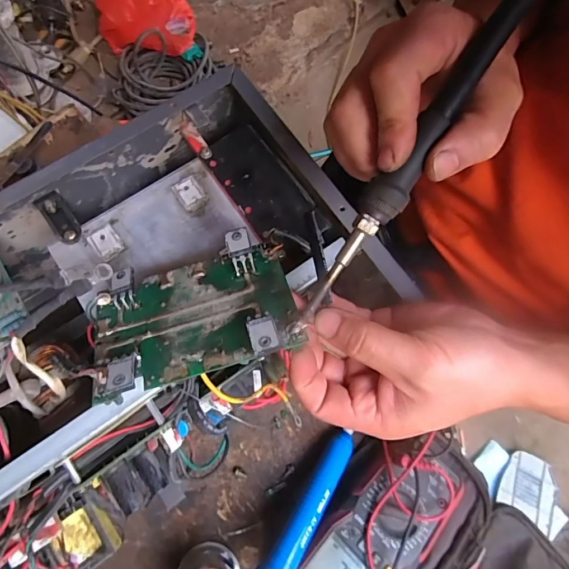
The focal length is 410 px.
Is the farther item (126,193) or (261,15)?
(261,15)

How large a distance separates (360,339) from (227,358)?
0.074m

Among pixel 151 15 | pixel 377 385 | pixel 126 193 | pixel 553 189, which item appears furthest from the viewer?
pixel 151 15

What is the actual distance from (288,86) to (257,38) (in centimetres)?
21.9

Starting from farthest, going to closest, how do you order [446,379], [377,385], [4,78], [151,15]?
[151,15] > [4,78] > [377,385] > [446,379]

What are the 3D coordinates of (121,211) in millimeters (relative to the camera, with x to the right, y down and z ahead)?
(-142, -63, 333)

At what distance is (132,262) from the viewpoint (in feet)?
1.059

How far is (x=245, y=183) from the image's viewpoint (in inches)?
13.38

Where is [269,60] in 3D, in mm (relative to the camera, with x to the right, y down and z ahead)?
(-63, -830, 1460)

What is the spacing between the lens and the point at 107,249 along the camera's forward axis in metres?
0.323

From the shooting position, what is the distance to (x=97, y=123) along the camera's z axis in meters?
0.501

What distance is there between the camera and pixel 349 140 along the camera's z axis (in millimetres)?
216

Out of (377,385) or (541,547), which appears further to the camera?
(541,547)

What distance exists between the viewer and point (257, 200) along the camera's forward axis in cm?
33.9

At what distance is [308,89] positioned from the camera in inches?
59.96

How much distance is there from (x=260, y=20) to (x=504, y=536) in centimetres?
165.1

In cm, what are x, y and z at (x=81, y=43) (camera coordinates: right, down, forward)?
(-72.4, -85.7, 132.5)

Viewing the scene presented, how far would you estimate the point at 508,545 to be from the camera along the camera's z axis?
474mm

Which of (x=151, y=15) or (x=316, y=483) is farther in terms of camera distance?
(x=151, y=15)

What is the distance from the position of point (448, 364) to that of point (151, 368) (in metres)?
0.162

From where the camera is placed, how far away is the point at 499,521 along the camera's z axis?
0.478 meters

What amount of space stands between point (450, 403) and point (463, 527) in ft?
0.972

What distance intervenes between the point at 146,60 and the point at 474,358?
1.488 meters
